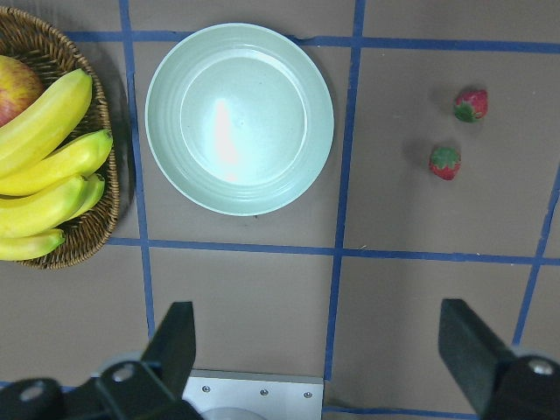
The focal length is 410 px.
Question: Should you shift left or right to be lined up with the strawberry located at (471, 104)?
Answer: right

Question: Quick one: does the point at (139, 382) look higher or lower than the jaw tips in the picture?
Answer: lower

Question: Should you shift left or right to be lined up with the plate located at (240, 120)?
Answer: left

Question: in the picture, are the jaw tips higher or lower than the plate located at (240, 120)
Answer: lower

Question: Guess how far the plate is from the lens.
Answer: 17.4 inches

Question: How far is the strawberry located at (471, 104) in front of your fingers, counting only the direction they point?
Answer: 10.8 inches

